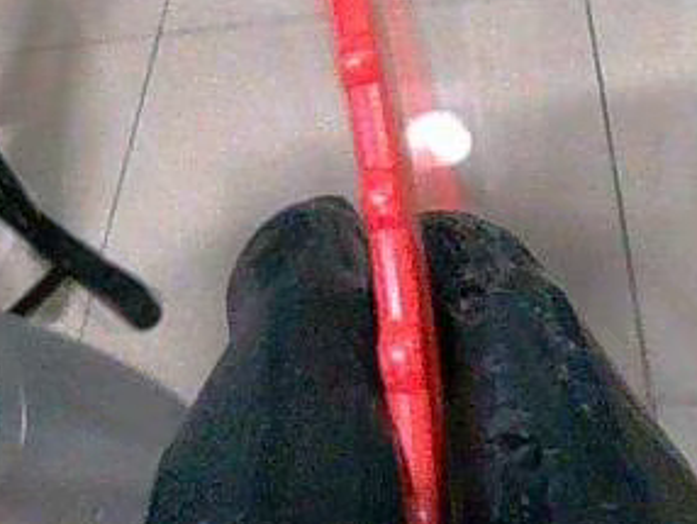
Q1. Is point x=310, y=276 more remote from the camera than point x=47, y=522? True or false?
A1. false

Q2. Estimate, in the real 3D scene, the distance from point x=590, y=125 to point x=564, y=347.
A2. 0.953 m

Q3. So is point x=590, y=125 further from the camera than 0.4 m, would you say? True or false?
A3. true

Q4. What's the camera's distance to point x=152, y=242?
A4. 1.027 m

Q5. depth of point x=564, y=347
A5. 0.072 m

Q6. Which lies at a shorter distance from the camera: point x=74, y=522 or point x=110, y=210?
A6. point x=74, y=522

